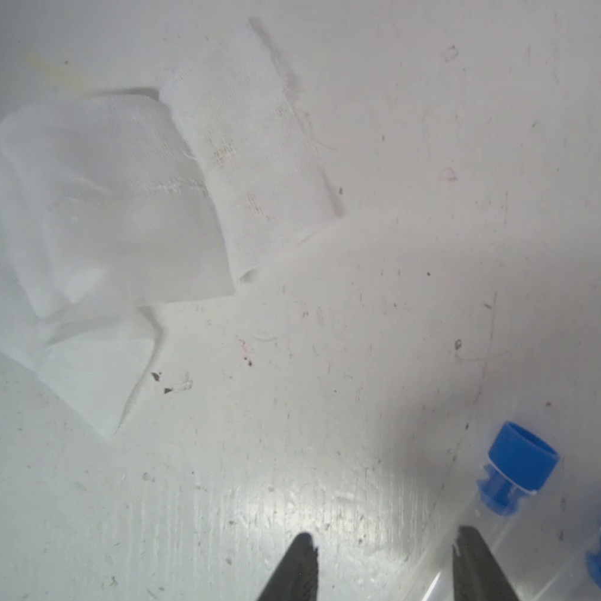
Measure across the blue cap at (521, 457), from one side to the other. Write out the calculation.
Physical size ≈ 1.3 cm
Opposite edges: (508, 478), (536, 436)
Size in the image = √((536 − 508)² + (478 − 436)²) = 50 px
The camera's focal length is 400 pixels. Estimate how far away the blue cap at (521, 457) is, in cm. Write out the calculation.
Distance from the camera = focal length × physical size ÷ size in the image = 400 × 1.3 ÷ 50 = 10.4 cm
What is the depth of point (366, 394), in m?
0.12
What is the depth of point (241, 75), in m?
0.13
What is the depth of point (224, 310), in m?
0.13
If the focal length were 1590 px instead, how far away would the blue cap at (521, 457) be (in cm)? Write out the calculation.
Distance from the camera = focal length × physical size ÷ size in the image = 1590 × 1.3 ÷ 50 = 41.3 cm
